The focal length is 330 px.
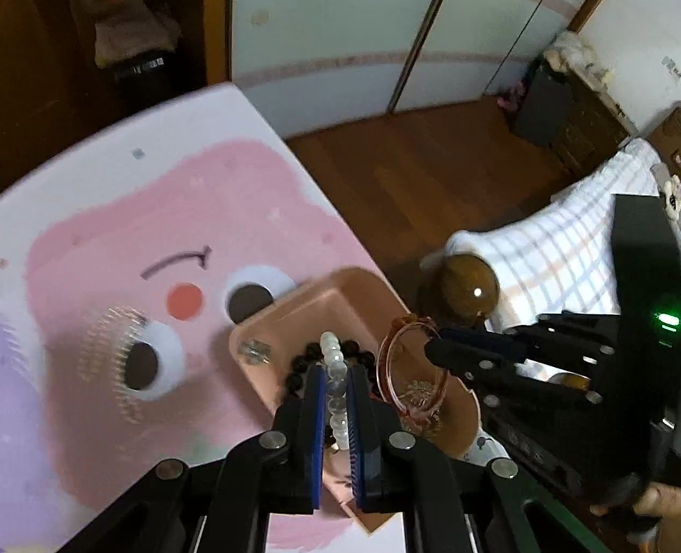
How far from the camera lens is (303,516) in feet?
0.705

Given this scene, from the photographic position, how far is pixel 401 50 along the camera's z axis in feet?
3.507

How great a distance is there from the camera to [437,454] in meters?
0.071

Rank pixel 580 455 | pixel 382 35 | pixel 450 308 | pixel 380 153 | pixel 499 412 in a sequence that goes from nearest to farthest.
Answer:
1. pixel 580 455
2. pixel 499 412
3. pixel 450 308
4. pixel 382 35
5. pixel 380 153

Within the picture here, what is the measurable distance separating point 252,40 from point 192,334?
0.871 metres

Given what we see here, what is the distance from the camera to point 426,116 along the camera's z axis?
152.6 cm

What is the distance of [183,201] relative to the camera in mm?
306

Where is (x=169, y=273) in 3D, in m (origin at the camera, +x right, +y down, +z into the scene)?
(-0.155, -0.004, 0.273)

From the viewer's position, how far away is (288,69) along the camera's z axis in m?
0.914

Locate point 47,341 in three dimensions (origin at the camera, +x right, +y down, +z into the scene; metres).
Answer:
(-0.276, 0.058, 0.217)

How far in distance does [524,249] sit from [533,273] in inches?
2.29

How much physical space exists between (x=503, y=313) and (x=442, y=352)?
14.62 inches

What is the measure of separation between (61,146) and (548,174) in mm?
2576

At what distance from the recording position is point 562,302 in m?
0.587

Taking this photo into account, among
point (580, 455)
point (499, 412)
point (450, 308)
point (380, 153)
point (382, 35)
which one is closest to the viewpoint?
point (580, 455)

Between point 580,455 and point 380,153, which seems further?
point 380,153

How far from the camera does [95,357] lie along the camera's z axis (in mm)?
227

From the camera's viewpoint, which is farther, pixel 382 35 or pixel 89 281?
pixel 382 35

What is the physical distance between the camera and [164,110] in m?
0.353

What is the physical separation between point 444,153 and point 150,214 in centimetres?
142.7

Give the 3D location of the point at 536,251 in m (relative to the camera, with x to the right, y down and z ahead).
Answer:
(0.409, -0.055, 0.606)

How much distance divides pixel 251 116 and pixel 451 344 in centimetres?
35.4

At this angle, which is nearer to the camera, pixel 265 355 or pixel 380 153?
pixel 265 355
